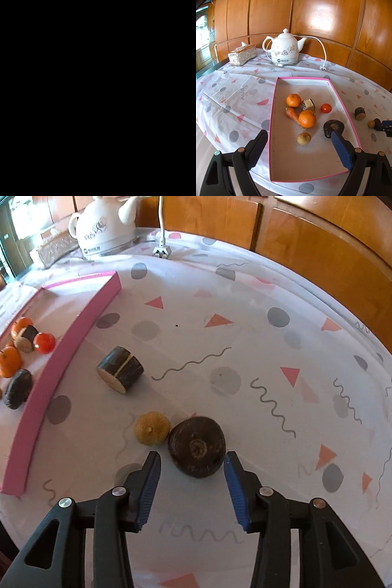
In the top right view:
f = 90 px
does the camera sit more than 100mm from the small brown fruit at x=303, y=138

yes

I want to know how far the white kettle at x=285, y=48 is from the camera. (in mm) Number only.

394

How much depth separates the red tomato at x=326, y=108 from the tissue box at x=242, y=54, in mm? Number only.

225

